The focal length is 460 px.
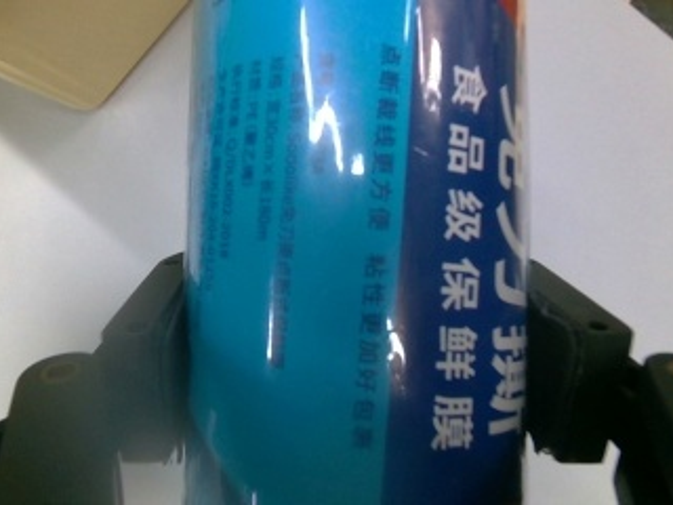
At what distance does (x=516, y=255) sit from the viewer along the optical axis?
0.243ft

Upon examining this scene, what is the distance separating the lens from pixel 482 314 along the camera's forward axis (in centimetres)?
6.9

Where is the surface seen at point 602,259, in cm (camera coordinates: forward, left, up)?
(28.1, -15.7, -0.4)

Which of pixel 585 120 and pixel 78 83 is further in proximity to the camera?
pixel 585 120

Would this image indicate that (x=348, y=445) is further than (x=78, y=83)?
No

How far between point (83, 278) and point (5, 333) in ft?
0.221

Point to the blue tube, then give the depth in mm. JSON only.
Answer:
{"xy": [352, 253], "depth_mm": 63}

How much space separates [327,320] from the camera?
0.064 m

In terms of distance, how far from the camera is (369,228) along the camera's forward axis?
6.3 centimetres

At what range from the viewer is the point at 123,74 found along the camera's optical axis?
27.2 cm

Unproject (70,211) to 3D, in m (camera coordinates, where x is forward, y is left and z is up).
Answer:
(0.286, 0.175, 0.027)

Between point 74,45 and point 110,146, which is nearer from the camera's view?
point 74,45

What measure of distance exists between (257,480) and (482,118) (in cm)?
6.3

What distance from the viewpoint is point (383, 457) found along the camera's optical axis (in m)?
0.064

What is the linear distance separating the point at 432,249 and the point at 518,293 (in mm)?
20

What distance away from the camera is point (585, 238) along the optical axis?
28.1cm

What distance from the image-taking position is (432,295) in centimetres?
6.5

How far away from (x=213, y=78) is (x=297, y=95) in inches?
0.66
